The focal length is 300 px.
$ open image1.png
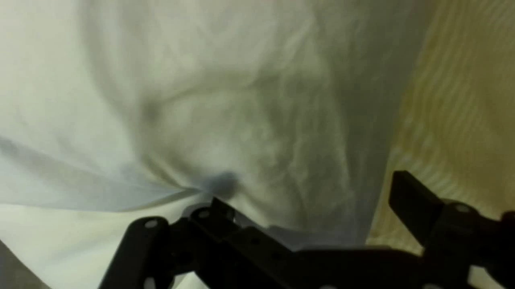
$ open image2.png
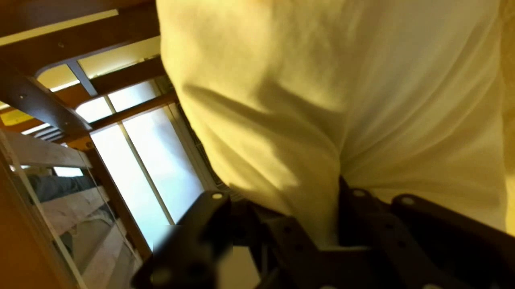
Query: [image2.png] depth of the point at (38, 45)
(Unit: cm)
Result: about 62.7cm
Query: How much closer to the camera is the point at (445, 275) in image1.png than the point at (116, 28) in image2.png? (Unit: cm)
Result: 59.9cm
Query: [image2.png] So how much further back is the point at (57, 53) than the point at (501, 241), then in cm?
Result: about 54.4cm
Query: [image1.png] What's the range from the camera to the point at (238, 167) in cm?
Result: about 15.2cm
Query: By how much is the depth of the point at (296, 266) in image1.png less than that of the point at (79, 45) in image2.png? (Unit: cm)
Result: 57.2cm
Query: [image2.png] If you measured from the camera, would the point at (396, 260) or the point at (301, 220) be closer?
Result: the point at (396, 260)
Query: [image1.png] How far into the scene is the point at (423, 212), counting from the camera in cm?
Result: about 13.1cm
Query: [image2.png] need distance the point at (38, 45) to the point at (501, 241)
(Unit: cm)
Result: about 80.1cm
